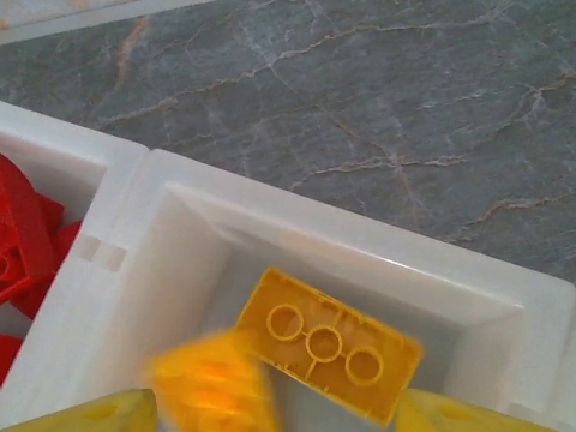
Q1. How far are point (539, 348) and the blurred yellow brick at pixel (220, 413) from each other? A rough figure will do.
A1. Approx. 100 millimetres

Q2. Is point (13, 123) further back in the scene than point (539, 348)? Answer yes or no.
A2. Yes

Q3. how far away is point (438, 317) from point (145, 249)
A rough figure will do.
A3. Approx. 105 millimetres

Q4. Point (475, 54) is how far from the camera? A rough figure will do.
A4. Approx. 223 millimetres

